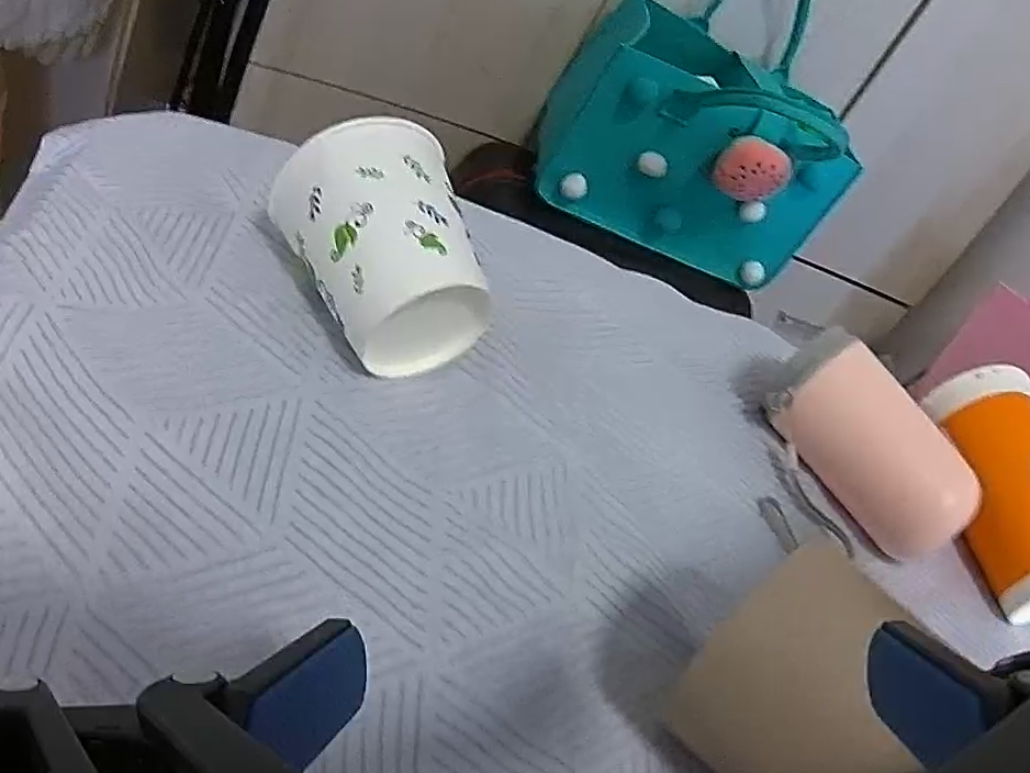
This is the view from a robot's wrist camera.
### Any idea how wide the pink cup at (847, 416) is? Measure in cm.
Around 5.9 centimetres, I'd say.

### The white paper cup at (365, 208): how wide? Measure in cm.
My estimate is 5.8 centimetres.

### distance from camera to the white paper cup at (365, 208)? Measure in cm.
26.8 centimetres, roughly.

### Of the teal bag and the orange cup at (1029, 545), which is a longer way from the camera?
The teal bag is the more distant one.

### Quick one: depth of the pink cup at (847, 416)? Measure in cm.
Roughly 37.4 centimetres.

